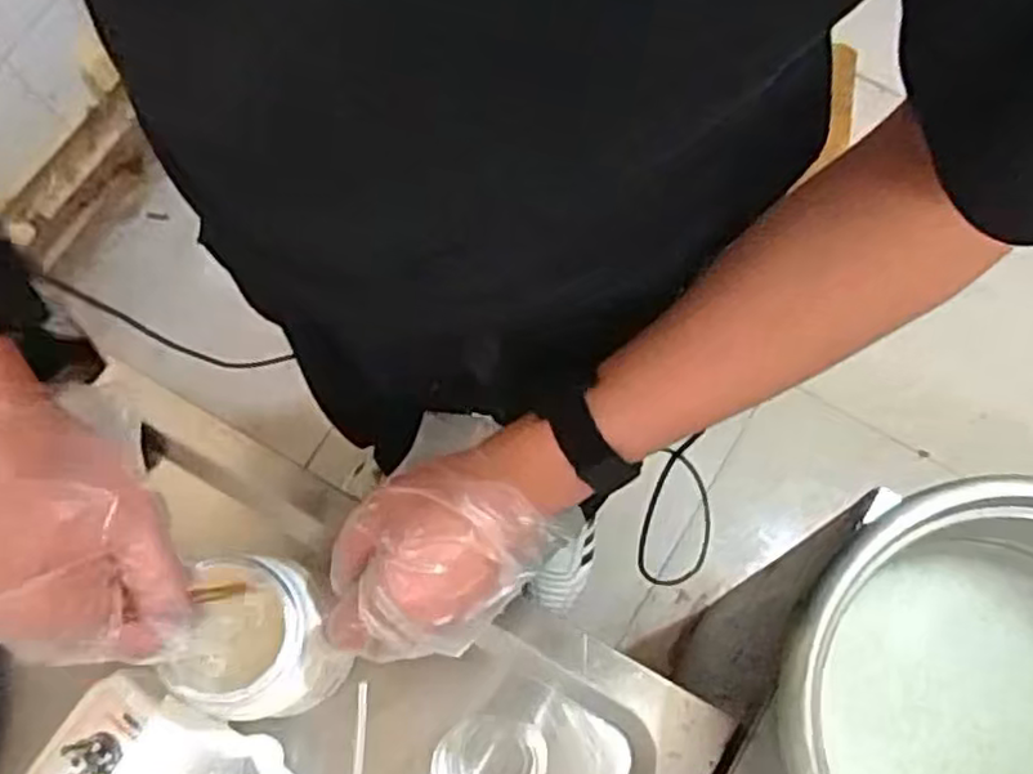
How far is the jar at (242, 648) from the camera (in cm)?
51.5
